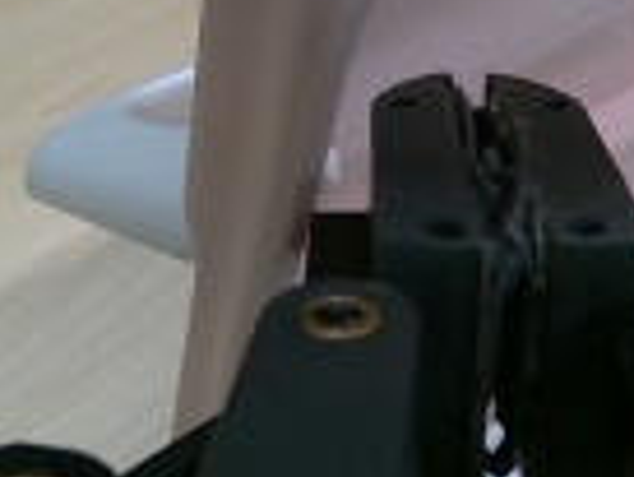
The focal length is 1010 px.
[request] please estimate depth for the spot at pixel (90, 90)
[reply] Approximately 40.7 centimetres.
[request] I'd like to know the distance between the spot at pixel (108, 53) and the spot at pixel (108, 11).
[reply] Approximately 2.5 centimetres.
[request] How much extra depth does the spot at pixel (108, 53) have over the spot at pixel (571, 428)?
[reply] Approximately 33.7 centimetres.
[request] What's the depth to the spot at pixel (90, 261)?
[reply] Approximately 36.4 centimetres.
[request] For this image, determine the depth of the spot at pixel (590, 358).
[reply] Approximately 8.1 centimetres.
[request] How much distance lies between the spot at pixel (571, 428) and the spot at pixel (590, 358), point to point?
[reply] Approximately 0.6 centimetres.
